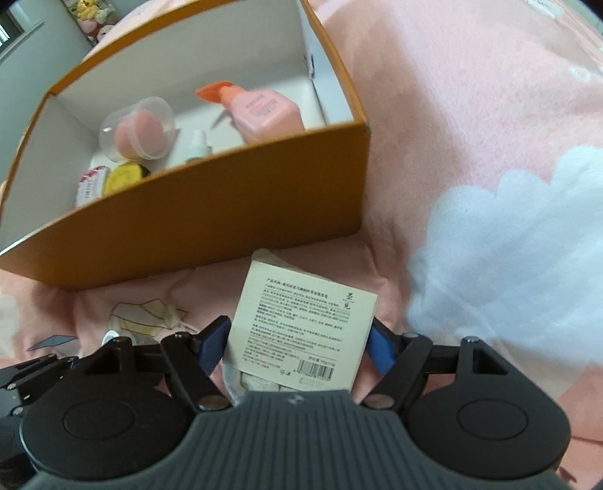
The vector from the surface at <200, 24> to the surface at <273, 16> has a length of 73 mm.
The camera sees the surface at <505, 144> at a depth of 88 mm.
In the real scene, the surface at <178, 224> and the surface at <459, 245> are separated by 143 mm, point to point.
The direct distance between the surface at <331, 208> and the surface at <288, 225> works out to 29 mm.
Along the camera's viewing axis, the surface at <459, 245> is 115 mm out.
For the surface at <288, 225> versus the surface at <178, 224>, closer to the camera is the surface at <178, 224>.
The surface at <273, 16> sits 204 mm from the camera.
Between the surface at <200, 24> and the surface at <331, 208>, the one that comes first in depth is the surface at <331, 208>.
